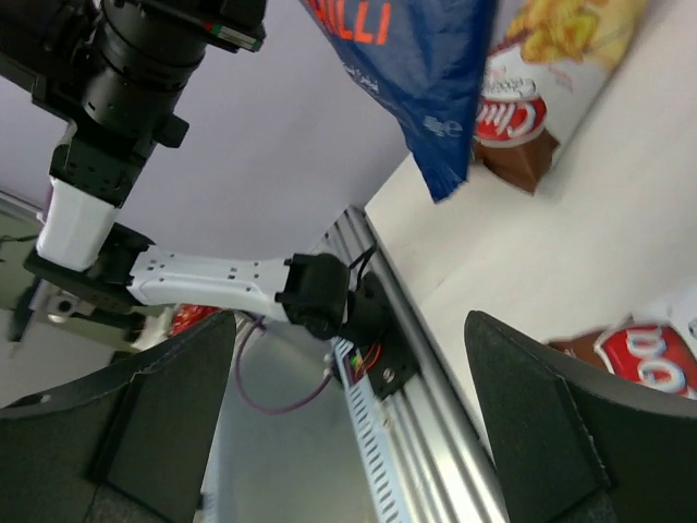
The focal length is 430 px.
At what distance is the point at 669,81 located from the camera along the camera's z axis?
0.40 meters

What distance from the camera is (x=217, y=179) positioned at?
2.366 ft

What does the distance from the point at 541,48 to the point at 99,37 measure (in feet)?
1.38

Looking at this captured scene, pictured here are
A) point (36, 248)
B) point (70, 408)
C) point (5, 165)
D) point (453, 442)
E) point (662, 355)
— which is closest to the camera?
point (70, 408)

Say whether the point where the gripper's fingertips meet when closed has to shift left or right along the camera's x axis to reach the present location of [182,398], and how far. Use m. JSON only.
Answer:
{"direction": "left", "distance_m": 0.041}

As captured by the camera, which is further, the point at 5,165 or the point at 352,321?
the point at 5,165

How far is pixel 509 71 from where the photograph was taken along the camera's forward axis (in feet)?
1.56

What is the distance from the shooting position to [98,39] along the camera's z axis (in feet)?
0.82

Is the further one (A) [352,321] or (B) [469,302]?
(A) [352,321]

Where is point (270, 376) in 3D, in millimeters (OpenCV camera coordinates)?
(-145, 194, 751)

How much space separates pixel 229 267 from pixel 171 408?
41.5cm

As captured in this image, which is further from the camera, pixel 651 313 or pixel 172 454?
pixel 651 313

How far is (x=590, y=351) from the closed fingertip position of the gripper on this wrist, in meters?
0.22

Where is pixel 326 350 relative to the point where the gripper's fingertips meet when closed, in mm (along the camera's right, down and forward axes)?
(-39, 108, 500)

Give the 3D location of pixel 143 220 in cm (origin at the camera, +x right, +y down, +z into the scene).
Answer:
(-36.1, -7.8, 73.0)

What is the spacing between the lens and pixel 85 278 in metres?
0.47

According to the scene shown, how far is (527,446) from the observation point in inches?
3.87

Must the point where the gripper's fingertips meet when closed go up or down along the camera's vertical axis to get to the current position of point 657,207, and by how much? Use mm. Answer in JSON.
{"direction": "up", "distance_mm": 69}

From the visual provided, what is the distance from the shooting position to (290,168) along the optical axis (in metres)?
0.74

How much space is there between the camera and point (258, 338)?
0.86 metres

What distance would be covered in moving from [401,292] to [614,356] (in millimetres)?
331

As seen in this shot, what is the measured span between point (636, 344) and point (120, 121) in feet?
1.19

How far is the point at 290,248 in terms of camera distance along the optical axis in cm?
83.5

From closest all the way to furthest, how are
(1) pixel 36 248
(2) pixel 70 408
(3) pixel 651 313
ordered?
(2) pixel 70 408 < (3) pixel 651 313 < (1) pixel 36 248

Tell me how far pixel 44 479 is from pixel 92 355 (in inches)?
110.99

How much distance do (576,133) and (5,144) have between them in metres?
0.78

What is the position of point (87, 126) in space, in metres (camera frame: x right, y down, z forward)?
(-0.189, -0.099, 0.300)
